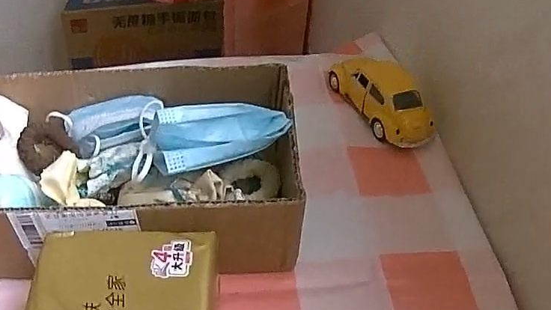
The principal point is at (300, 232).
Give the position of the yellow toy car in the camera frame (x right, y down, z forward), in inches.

(3.0, -4.1, 16.8)

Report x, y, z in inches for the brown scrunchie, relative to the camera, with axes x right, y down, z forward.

(-6.6, -2.3, 13.9)

